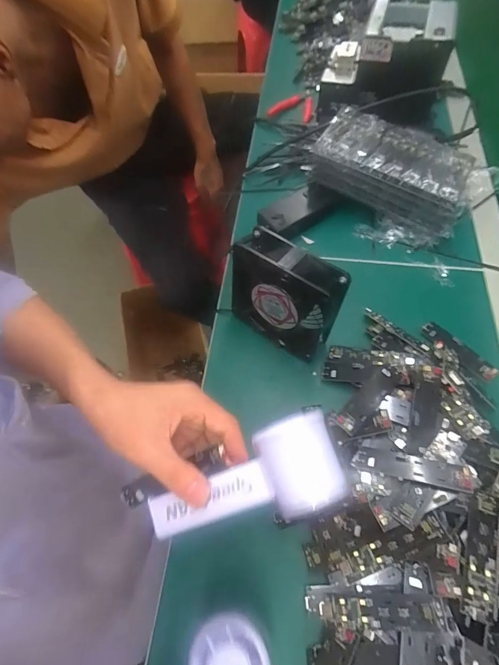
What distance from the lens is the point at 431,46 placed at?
20.19 inches

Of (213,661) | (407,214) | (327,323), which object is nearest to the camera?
(213,661)

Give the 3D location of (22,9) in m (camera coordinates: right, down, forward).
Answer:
(-0.281, -0.399, 0.446)

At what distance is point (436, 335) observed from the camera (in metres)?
0.440

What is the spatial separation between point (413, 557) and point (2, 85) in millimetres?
605

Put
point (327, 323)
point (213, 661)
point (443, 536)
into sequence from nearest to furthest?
point (213, 661) → point (443, 536) → point (327, 323)

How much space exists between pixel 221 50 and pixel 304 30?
146.5 cm

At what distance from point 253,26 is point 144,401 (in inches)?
74.89

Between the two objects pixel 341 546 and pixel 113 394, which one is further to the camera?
pixel 341 546

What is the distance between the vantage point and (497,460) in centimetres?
32.9

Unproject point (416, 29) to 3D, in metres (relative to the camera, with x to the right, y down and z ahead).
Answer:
(0.244, -0.444, 0.528)

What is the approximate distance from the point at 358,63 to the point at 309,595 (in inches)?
28.22

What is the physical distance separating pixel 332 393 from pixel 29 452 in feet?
0.960

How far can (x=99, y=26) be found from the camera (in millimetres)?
488

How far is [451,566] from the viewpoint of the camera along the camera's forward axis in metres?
0.279

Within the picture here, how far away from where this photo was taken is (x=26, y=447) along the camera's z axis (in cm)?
30.0

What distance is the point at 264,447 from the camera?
0.255m

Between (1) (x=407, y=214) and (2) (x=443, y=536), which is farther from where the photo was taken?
(1) (x=407, y=214)

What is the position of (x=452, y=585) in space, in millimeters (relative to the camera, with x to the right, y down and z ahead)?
(157, 197, 280)

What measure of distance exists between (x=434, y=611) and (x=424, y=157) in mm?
504

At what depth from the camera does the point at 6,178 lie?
1.891 feet

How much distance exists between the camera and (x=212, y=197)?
0.984 m

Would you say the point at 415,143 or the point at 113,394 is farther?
the point at 415,143
